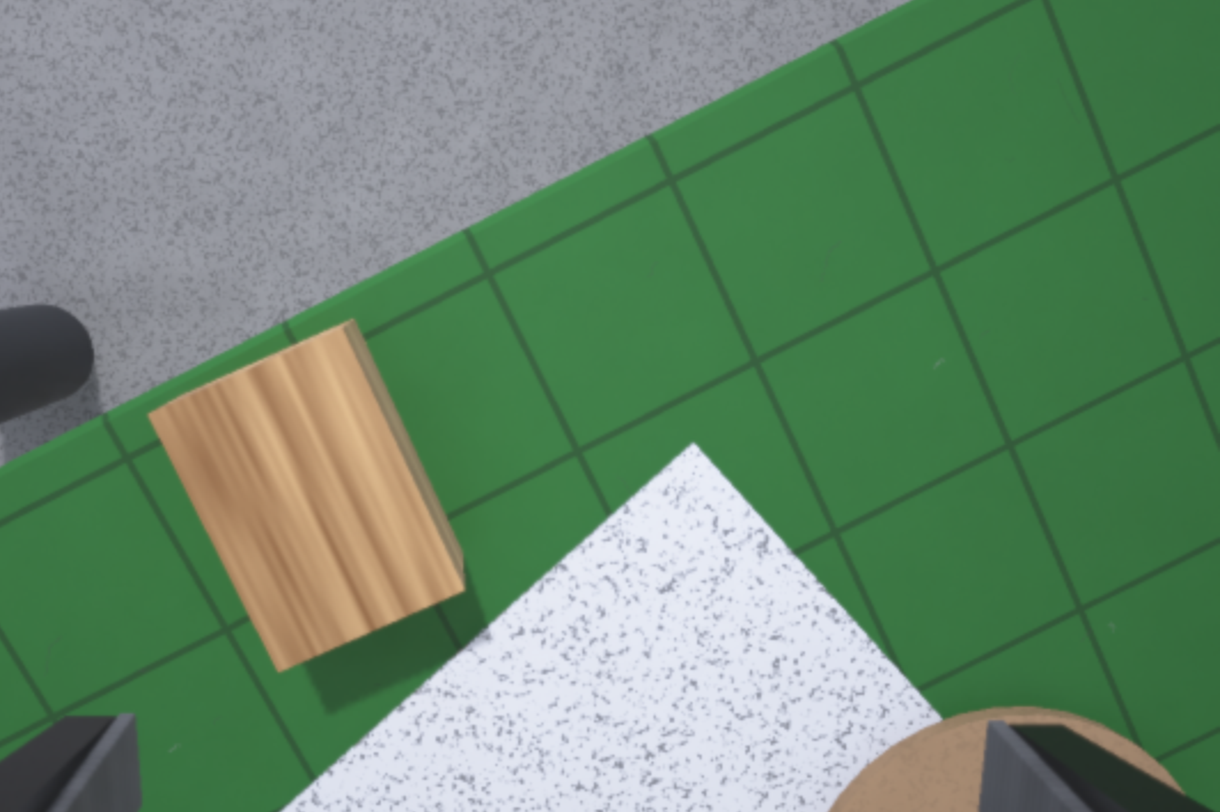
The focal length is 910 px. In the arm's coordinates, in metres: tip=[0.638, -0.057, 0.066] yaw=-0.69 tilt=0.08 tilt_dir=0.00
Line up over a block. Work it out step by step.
Block: at (313, 496)
Where the gripper would land: (503, 513)
Gap right in the image ≈ -0.040 m
Gap up in the image ≈ 0.011 m
Image right, in the arm's axes = (cos(yaw), sin(yaw)) = (cos(-0.69), sin(-0.69)) = (0.771, -0.637)
Image up, in the arm's axes = (-sin(yaw), cos(yaw)) = (0.637, 0.771)
Move = gap right × image right + gap up × image up = -0.040 × (0.771, -0.637) + 0.011 × (0.637, 0.771) = (-0.024, 0.034) m
New position = tip + move = (0.638, -0.057) + (-0.024, 0.034) = (0.614, -0.023) m
Distance to move = √((-0.024)² + 0.034²) = 0.042 m
Lined up to begin with (within 0.02 m)? 0.042 ≥ 0.02, so no
